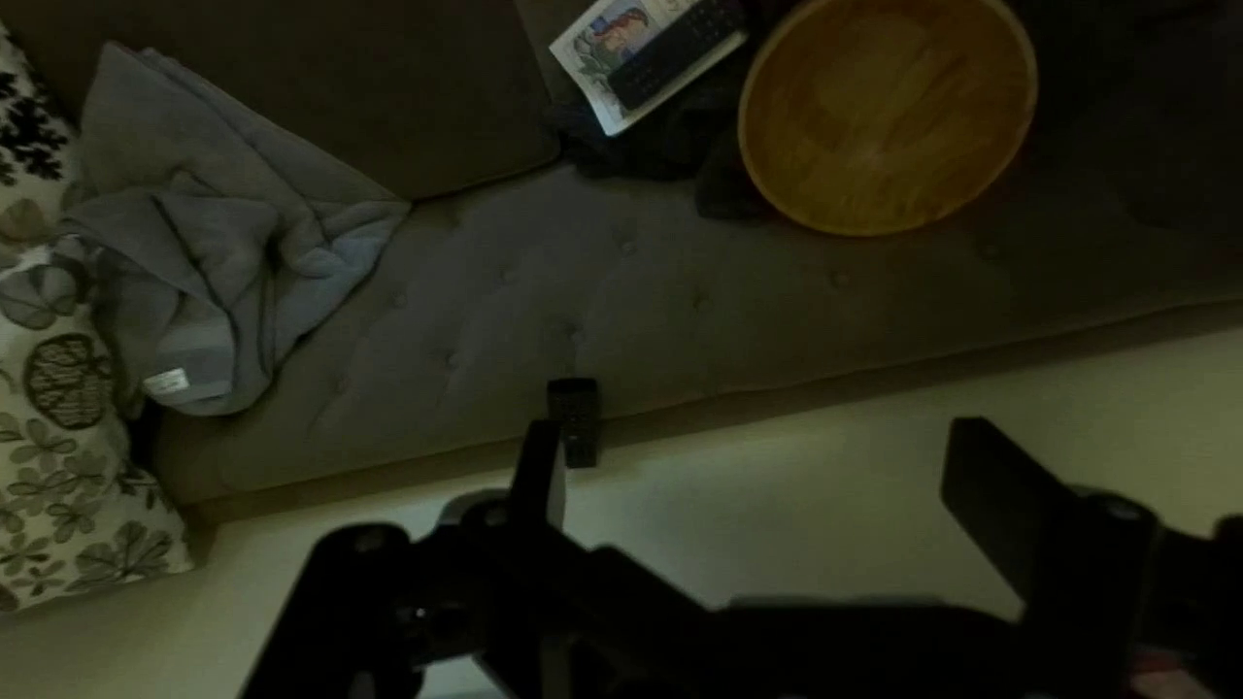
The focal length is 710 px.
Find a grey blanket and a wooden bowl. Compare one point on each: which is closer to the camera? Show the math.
Grey blanket: at (239, 226), depth ~ 89.6 cm
Wooden bowl: at (887, 108), depth ~ 78.0 cm
Depths: 78.0 < 89.6
Answer: wooden bowl
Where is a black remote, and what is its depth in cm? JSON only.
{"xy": [692, 40], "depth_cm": 74.1}
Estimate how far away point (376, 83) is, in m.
0.842
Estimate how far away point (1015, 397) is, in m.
0.788
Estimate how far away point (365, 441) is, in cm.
87.7
